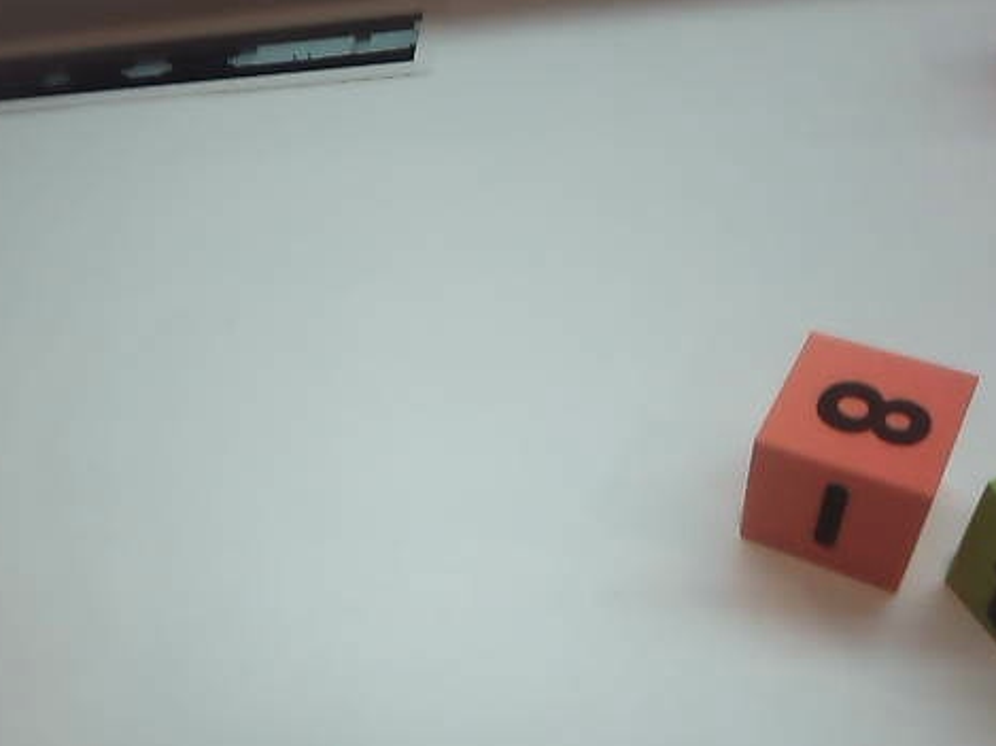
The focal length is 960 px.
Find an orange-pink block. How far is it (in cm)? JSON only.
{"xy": [859, 432], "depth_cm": 28.8}
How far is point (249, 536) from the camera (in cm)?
36.7
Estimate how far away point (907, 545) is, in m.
0.289
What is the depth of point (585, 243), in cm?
44.1
